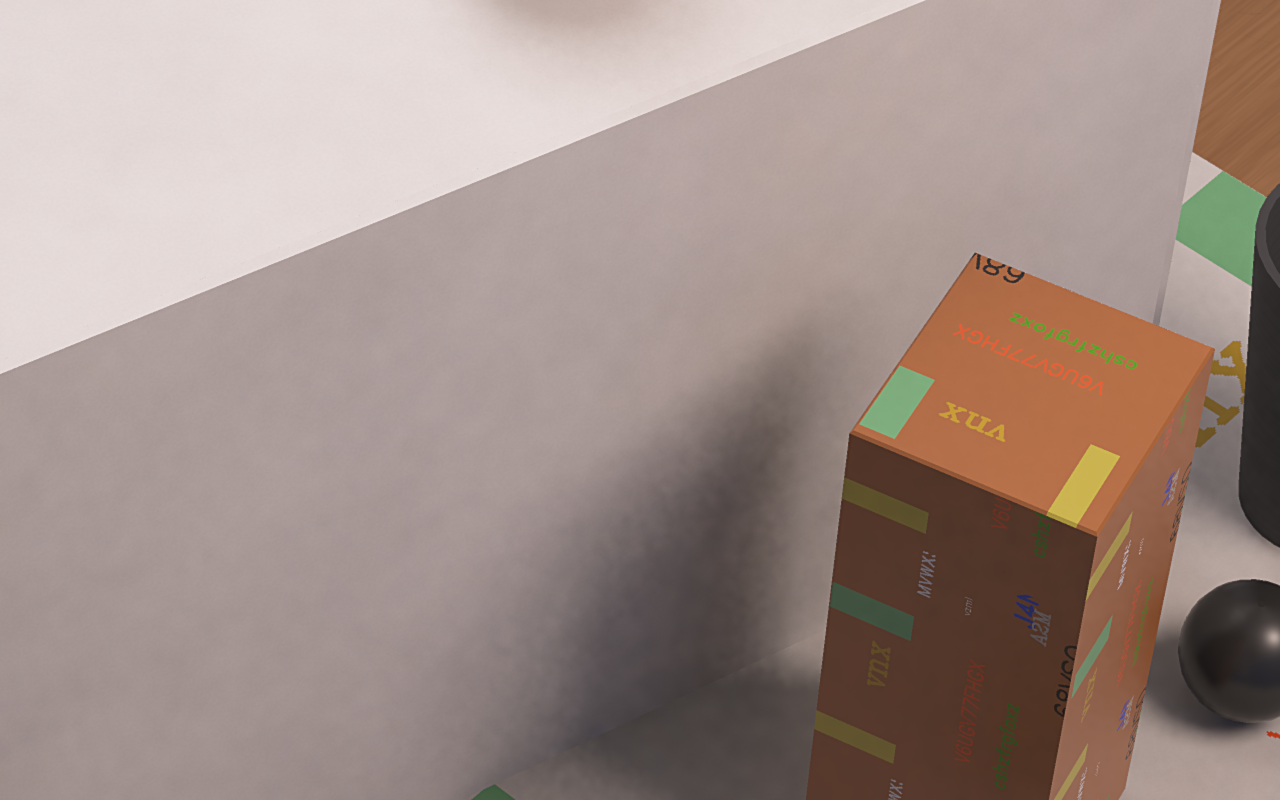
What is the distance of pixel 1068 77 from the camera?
121.5cm

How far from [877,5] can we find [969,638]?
0.553 ft

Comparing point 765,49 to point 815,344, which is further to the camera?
point 815,344

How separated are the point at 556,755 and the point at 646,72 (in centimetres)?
25.4

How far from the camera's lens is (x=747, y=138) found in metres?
1.15

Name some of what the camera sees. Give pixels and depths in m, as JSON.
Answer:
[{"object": "box", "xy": [1005, 549], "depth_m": 1.134}]

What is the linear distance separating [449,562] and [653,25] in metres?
0.16

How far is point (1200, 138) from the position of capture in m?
2.54

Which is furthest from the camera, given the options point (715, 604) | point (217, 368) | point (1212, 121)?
point (1212, 121)

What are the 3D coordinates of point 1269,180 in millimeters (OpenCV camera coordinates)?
(360, -125, 2517)

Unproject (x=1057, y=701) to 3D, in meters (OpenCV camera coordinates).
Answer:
(0.110, 0.080, 1.164)

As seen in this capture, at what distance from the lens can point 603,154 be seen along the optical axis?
1123 millimetres

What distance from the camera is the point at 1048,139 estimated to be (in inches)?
48.41

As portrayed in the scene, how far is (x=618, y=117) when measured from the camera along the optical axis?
3.674ft

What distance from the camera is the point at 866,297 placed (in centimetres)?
123.1

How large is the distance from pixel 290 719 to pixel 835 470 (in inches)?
7.14

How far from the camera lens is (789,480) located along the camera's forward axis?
1.27 metres

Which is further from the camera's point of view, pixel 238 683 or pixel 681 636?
pixel 681 636
